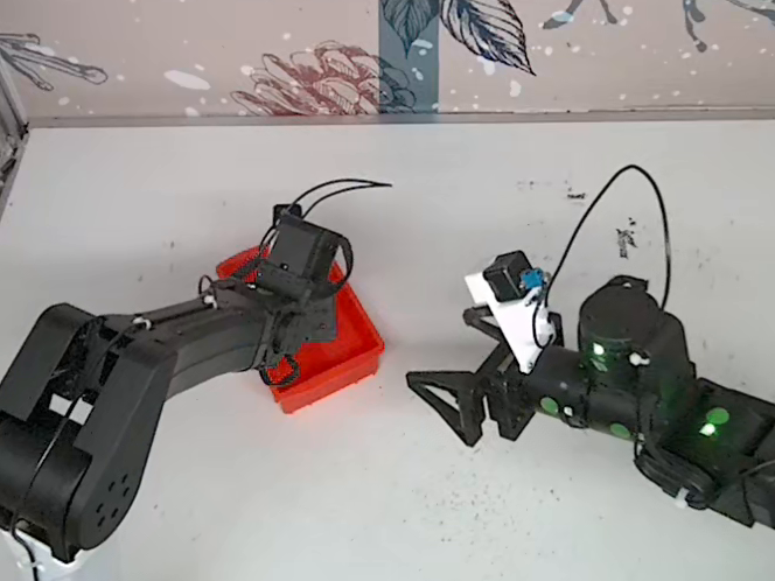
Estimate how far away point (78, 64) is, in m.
1.205
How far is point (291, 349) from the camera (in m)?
0.761
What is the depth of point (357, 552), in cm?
86.1
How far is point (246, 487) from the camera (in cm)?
90.2
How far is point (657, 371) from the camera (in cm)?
58.4
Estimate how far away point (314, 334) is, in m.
0.909
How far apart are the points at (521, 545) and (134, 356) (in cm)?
51.1
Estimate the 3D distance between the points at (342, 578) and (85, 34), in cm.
77.2
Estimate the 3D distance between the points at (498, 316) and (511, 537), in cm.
30.9
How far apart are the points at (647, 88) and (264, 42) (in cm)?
55.8
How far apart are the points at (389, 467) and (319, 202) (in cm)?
29.2
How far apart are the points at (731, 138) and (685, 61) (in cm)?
12.8
